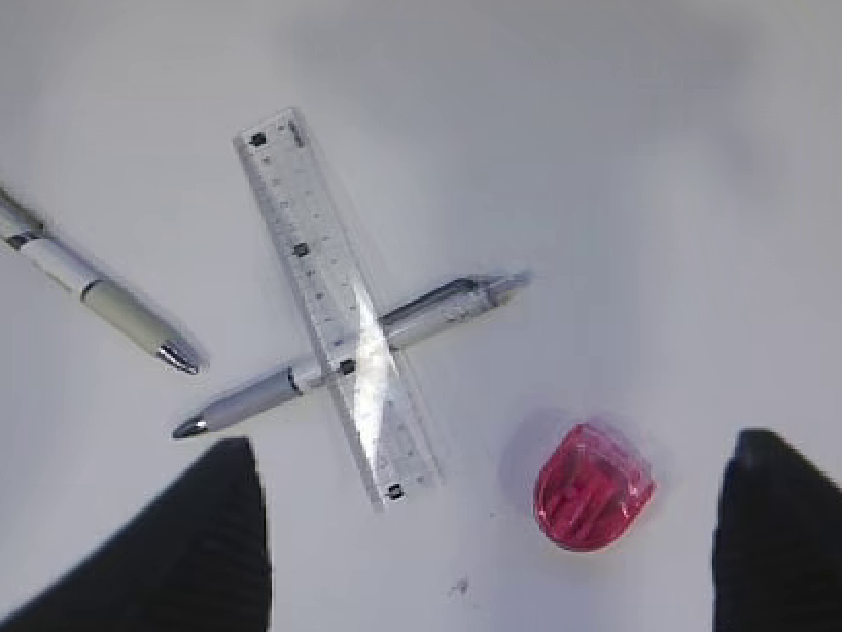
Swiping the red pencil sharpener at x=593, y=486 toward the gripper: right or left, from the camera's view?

left

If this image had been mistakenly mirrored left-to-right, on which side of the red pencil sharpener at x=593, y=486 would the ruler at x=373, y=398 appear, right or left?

right

